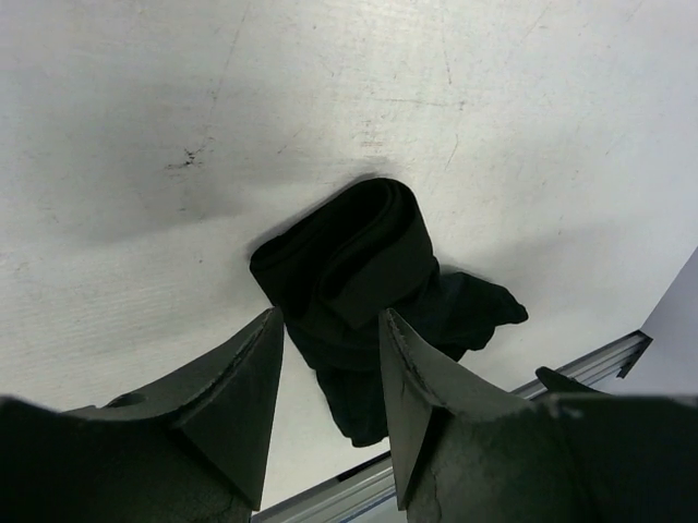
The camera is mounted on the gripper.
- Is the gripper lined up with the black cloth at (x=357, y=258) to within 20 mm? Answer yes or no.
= No
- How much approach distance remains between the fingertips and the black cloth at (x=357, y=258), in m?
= 0.051
